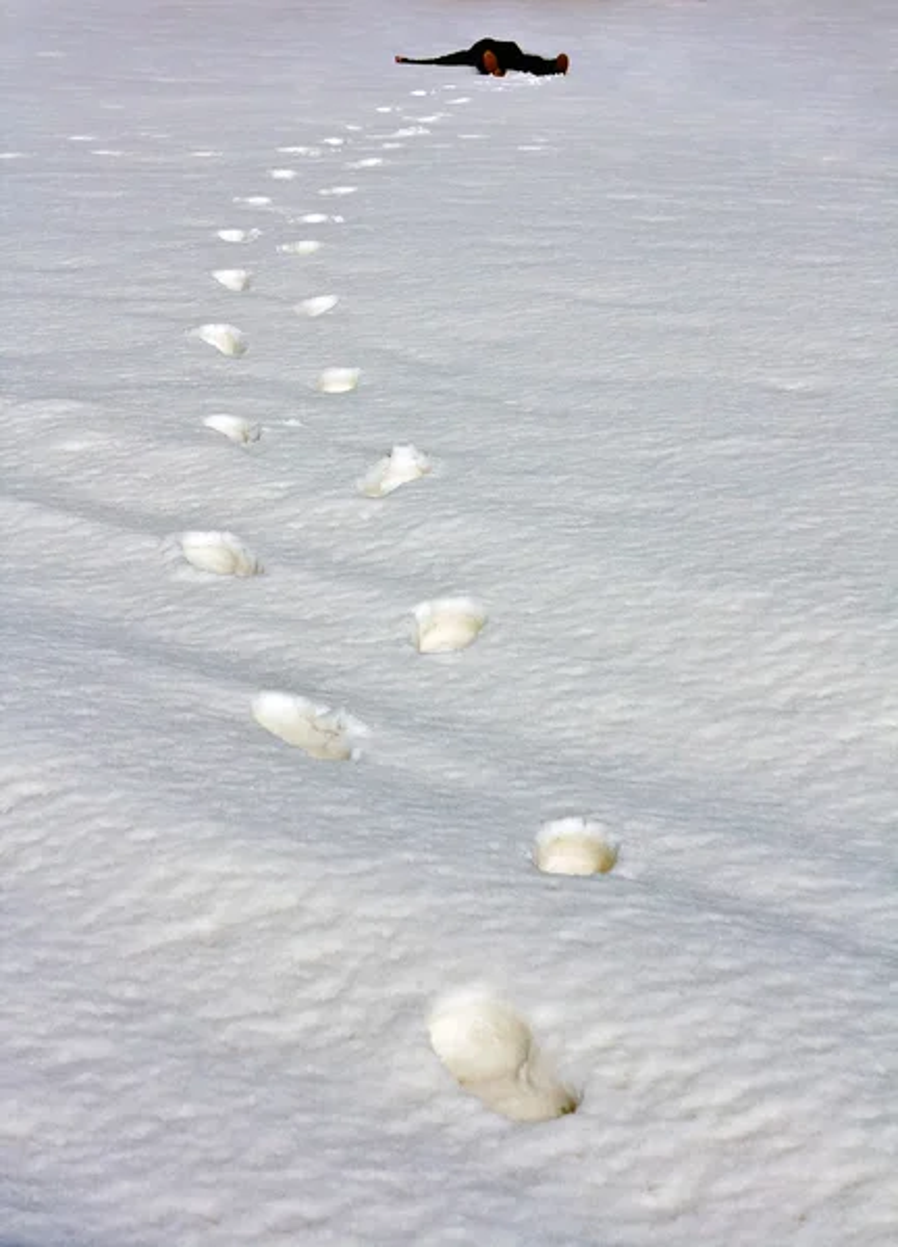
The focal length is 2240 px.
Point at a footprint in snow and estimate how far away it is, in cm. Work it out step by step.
Pixel: (497, 1058)
Edge pixels: (439, 1002), (558, 1117)
Apparent span = √((558 − 439)² + (1117 − 1002)²) = 165 px
Actual span ≈ 27.0 cm
Distance = focal length × actual span / apparent span = 2240 × 27.0 / 165 = 366.5 cm
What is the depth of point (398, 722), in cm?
419.4
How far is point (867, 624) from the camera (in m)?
4.385
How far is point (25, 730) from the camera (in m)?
4.049
